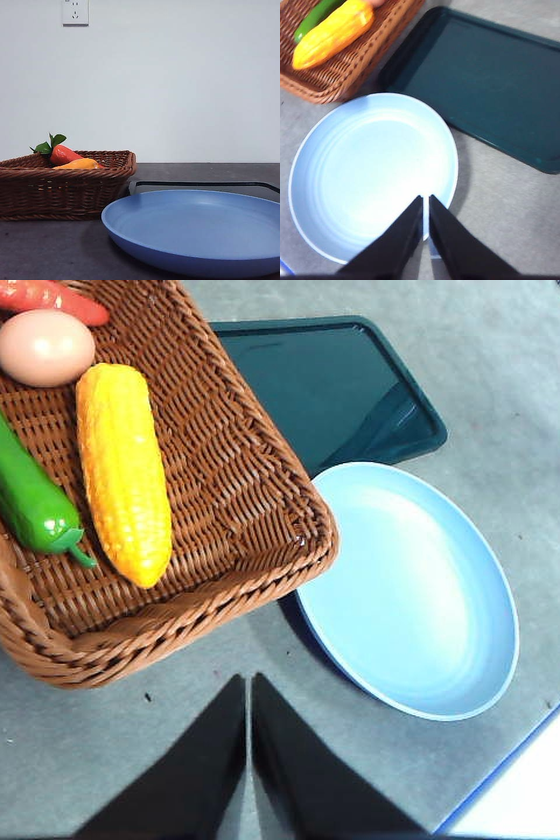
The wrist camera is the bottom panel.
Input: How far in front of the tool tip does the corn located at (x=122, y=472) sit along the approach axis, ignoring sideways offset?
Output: 7.1 inches
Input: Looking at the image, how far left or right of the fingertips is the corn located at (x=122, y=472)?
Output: Left by 2.7 inches
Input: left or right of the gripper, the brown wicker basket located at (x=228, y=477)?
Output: Left
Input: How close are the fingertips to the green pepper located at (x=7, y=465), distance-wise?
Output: 8.2 inches
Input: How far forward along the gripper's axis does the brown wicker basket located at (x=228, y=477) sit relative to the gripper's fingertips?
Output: 9.4 inches
